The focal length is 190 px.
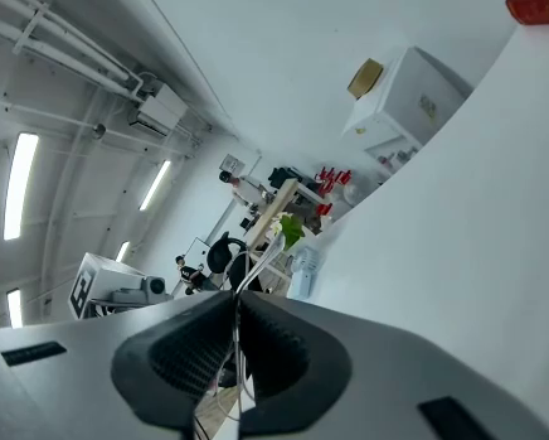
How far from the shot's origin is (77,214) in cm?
246.5

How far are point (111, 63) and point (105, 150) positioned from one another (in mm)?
1988

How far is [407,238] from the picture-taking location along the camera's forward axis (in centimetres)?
27.8

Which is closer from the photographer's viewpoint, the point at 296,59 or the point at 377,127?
the point at 377,127

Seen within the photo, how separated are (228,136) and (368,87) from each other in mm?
5163

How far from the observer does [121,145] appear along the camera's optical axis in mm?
2689

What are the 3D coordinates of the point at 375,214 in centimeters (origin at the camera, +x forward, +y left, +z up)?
(38.7, -21.2, 0.7)

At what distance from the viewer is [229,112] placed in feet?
8.81

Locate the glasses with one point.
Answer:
(238, 346)

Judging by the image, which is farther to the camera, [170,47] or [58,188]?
[58,188]

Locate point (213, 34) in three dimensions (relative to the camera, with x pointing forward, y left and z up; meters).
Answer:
(0.836, 0.337, 1.180)

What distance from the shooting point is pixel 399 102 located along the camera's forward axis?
43.0cm

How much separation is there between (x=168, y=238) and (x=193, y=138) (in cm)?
313.7

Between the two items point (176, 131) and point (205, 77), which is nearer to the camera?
point (205, 77)

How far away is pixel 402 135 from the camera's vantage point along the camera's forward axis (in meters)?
0.47

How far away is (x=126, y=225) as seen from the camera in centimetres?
416.1

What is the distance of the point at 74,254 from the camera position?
286.1 cm

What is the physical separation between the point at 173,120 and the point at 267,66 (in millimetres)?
2662
